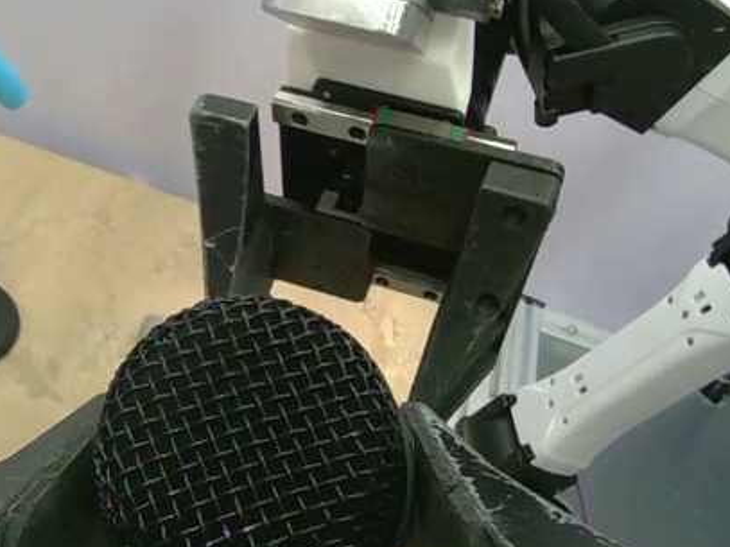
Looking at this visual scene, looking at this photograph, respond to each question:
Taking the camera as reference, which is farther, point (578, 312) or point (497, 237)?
point (578, 312)

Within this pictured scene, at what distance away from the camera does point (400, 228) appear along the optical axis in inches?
10.67

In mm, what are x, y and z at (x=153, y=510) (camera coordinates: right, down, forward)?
(-30, 33, 105)

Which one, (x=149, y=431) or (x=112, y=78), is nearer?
(x=149, y=431)

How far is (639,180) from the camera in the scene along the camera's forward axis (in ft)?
2.613

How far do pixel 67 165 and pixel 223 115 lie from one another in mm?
706

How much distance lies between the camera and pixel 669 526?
0.773 meters

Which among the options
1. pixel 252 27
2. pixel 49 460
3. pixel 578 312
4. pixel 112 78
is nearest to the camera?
pixel 49 460

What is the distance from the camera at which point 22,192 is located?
829mm

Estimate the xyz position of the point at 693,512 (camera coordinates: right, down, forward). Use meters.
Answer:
(0.328, 0.239, 0.793)

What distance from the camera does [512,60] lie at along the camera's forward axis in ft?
2.401

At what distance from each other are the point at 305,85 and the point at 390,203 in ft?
0.159

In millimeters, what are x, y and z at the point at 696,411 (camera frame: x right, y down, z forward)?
(369, 155, 887)

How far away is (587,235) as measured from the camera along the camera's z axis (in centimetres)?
85.5

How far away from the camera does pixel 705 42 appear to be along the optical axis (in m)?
0.312

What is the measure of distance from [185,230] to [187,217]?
19mm

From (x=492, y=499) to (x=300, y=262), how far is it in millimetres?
212

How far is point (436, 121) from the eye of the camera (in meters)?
0.242

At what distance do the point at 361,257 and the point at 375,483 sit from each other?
180 millimetres

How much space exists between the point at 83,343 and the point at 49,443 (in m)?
0.656

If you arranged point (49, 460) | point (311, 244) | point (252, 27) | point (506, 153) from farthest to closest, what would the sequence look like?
1. point (252, 27)
2. point (311, 244)
3. point (506, 153)
4. point (49, 460)

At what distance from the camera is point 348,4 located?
0.652 ft

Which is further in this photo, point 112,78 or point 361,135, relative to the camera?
point 112,78
